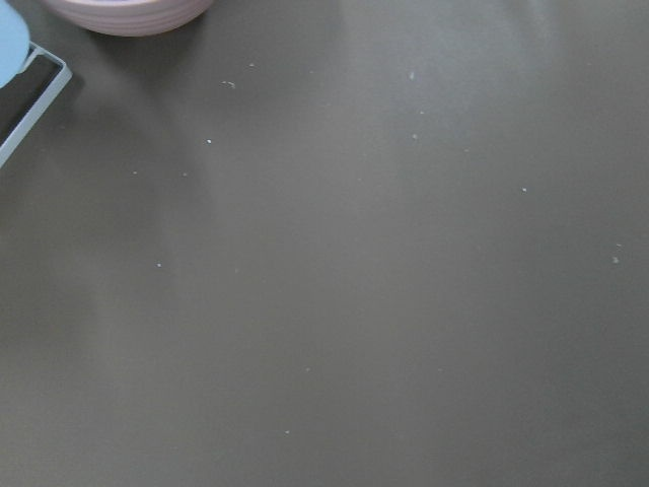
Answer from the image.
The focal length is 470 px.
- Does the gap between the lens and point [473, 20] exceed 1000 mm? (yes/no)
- no
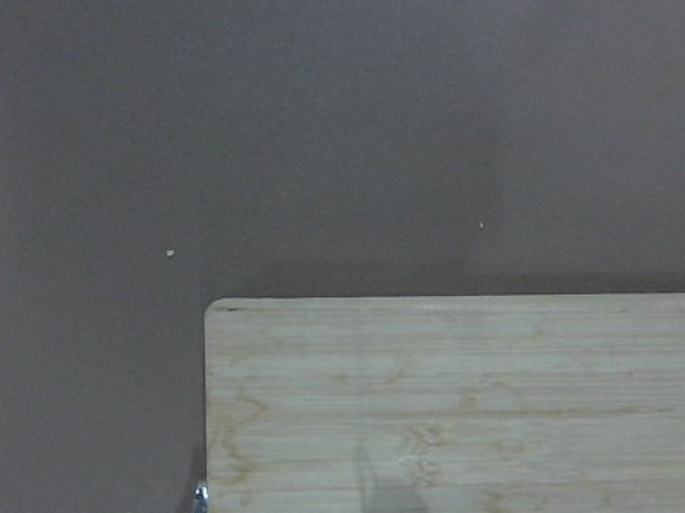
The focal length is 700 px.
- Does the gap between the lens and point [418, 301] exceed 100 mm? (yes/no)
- yes
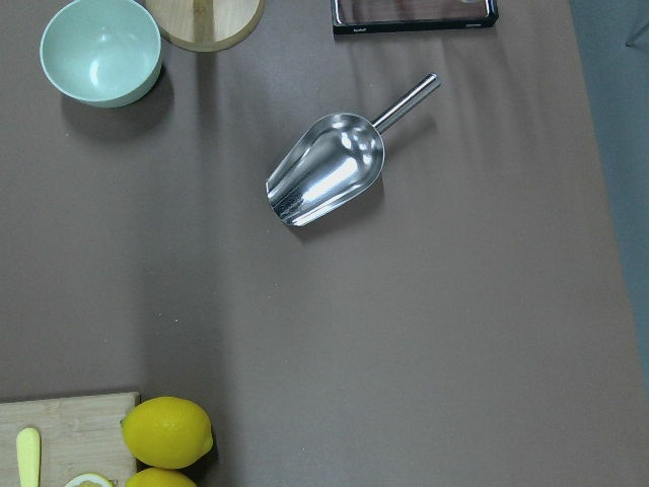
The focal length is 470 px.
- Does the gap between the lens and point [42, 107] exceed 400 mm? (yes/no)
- yes
